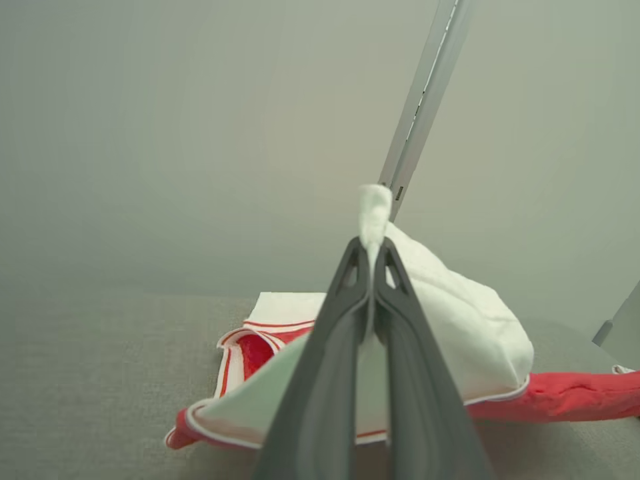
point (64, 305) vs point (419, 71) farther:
Point (419, 71).
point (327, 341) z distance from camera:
68 millimetres.
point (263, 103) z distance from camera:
592 millimetres.
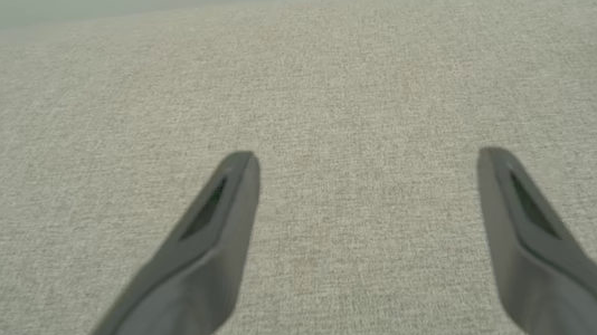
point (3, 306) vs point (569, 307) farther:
Point (3, 306).
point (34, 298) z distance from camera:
244 millimetres.
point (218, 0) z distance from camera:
786 millimetres.
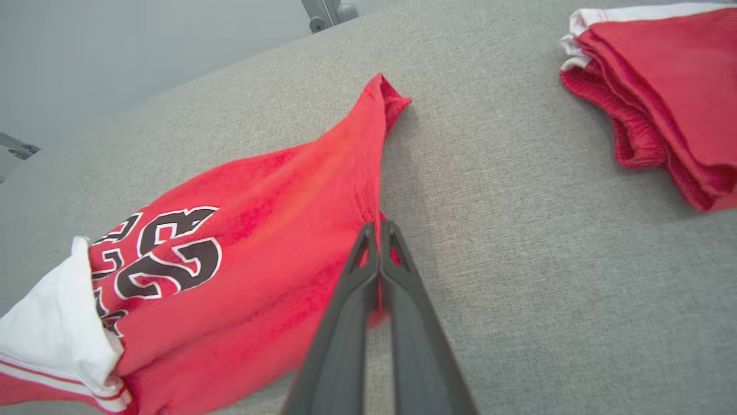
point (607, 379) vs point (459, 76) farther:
Point (459, 76).
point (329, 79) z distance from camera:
292 millimetres.
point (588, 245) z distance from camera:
175 millimetres.
